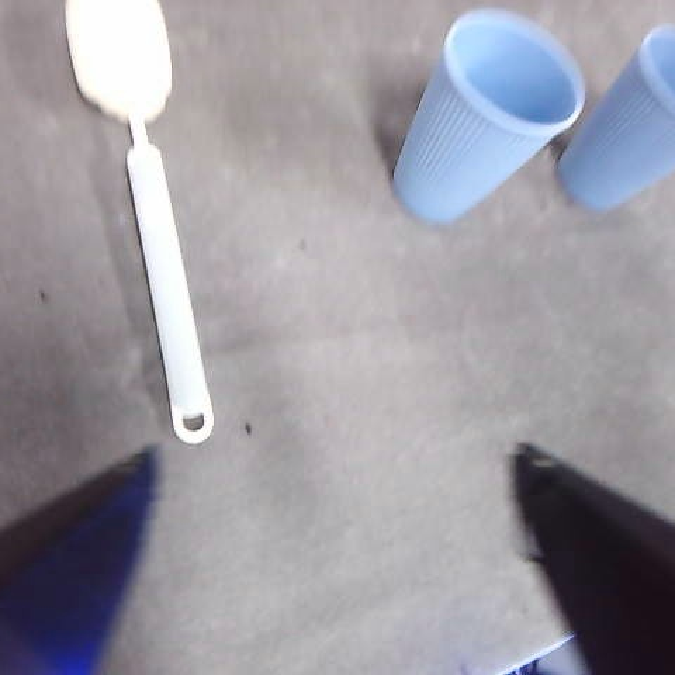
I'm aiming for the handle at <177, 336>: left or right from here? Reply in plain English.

To bring the tool in line with the handle at <177, 336>, nudge it left.

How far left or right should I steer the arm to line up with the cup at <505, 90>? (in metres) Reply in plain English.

Measured left/right from the fingertips, the cup at <505, 90> sits 0.101 m to the right.

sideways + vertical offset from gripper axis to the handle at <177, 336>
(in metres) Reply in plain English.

In the tool frame, pointing the fingers straight at the handle at <177, 336> calls for a shift of 0.081 m to the left and 0.042 m down.

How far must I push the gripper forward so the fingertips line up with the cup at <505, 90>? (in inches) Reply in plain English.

The forward distance from the fingertips along the approach axis to the cup at <505, 90> is 11.8 in.

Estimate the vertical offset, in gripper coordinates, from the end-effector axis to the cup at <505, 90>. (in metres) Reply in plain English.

In the gripper's frame, the vertical correction needed to align with the cup at <505, 90> is 0.077 m up.

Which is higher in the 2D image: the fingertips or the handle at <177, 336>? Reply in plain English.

The handle at <177, 336> is higher in the 2D image.

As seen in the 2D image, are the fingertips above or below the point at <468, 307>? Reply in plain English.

The fingertips appear below the point at <468, 307> in the 2D image.

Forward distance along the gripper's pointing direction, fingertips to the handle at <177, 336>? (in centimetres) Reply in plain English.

The remaining forward travel before the fingers are even with the handle at <177, 336> is 19.1 cm.

